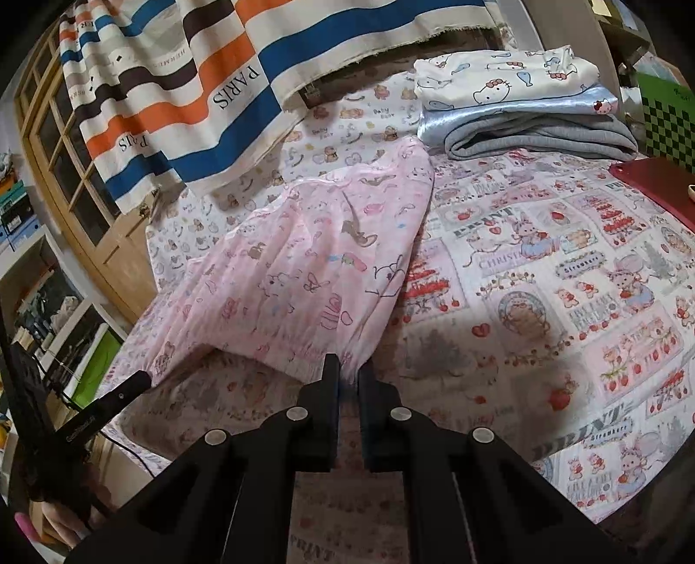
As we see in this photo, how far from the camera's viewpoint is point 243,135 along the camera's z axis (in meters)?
0.420

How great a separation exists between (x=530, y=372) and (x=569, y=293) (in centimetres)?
5.8

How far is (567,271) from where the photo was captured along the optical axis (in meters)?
0.123

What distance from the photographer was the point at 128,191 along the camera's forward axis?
45.8 cm

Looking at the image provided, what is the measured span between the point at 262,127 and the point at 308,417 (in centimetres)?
54.4

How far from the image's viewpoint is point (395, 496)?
87 mm

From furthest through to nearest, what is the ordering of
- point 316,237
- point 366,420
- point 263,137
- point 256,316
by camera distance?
point 263,137 > point 316,237 > point 256,316 > point 366,420

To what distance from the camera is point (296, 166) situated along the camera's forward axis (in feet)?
1.713

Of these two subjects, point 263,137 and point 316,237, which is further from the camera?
point 263,137

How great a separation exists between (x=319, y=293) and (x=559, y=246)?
0.173m

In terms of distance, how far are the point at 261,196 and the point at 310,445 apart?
59.1 centimetres

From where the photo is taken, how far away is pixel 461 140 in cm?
28.2

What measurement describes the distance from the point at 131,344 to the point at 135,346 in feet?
0.121

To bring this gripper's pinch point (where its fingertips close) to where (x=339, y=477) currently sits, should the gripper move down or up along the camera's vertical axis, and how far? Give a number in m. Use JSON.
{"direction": "down", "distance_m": 0.050}

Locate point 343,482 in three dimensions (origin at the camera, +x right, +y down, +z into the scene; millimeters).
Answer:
(-2, 87, 100)

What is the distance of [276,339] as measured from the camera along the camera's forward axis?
180 mm

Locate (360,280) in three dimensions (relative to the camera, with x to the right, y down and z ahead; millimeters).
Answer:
(8, -8, 178)

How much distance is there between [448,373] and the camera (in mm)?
120

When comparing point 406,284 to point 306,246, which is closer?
point 406,284

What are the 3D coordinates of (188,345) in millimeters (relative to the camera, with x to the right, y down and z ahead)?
(-157, 52, 226)

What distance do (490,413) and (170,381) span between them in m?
0.275

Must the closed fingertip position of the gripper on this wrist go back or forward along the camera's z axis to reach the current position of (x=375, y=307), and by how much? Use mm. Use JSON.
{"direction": "forward", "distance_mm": 28}

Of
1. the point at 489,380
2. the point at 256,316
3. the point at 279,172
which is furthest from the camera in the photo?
the point at 279,172

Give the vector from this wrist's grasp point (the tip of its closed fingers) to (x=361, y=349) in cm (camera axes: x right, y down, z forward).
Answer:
(0.6, -0.6, 1.2)

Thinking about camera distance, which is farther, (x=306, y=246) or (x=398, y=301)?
(x=306, y=246)

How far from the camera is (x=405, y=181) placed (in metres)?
0.279

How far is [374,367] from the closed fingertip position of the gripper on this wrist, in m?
0.021
